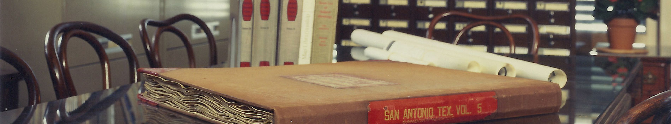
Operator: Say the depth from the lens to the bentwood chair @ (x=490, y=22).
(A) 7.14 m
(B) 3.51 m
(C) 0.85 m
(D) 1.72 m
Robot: (B) 3.51 m
